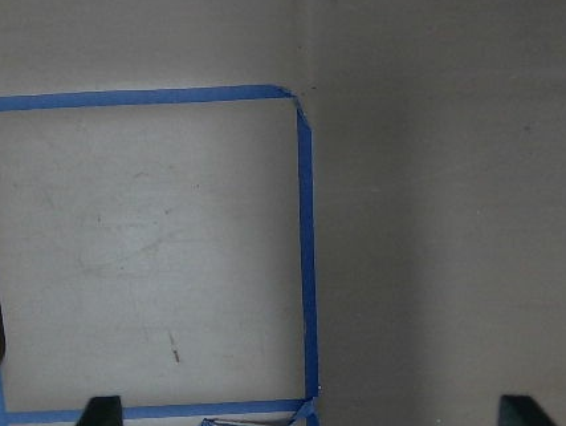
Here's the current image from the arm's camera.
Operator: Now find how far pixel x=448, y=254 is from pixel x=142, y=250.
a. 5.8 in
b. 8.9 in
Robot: b. 8.9 in
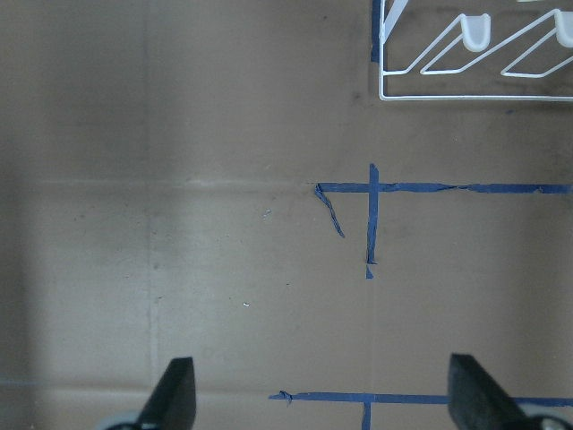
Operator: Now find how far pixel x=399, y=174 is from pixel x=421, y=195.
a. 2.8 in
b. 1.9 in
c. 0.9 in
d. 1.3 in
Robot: d. 1.3 in
